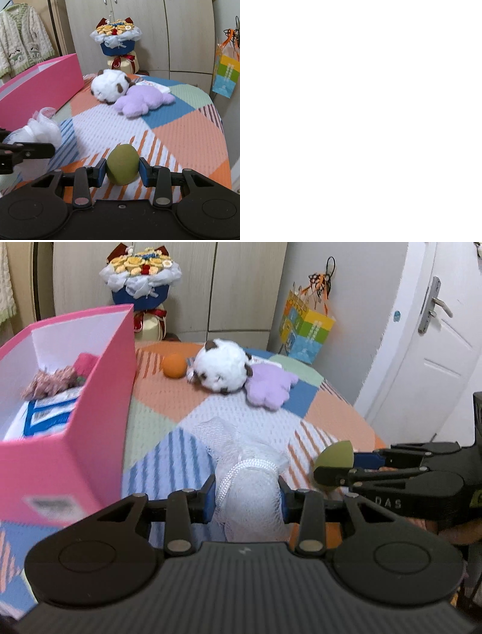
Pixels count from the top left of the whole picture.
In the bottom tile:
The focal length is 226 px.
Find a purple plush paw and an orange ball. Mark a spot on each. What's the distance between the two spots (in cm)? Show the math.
Purple plush paw: at (269, 387), depth ≈ 29.8 cm
Orange ball: at (175, 365), depth ≈ 32.3 cm
Gap across the image ≈ 14.5 cm
Depth gap = 32.3 − 29.8 = 2.5 cm
Distance = √(gap across the image² + depth gap²) = √(14.5² + 2.5²) = 14.7 cm
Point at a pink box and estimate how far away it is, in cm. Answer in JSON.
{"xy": [60, 453], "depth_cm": 8.6}
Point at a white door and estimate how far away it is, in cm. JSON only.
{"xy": [422, 347], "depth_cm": 57.2}
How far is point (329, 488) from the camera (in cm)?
21.7
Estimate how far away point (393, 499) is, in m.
0.12
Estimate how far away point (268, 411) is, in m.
0.30
